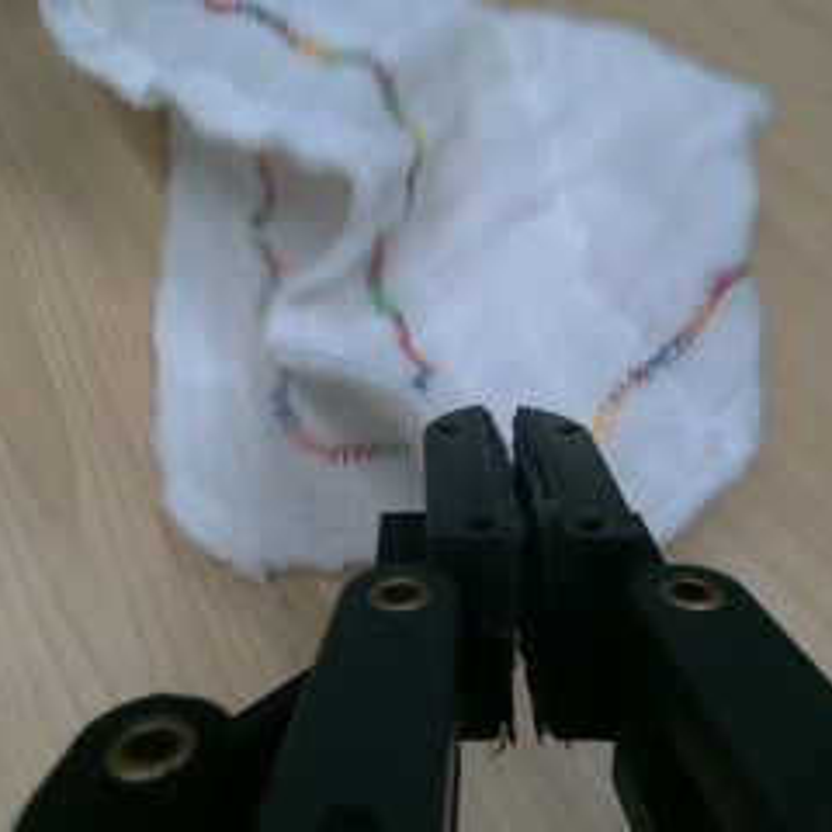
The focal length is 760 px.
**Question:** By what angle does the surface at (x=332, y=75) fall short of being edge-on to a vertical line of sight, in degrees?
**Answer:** 65

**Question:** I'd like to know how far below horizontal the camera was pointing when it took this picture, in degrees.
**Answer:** 56

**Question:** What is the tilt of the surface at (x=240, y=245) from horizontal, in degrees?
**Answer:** 30

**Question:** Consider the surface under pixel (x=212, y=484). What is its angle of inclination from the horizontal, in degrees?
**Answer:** 4

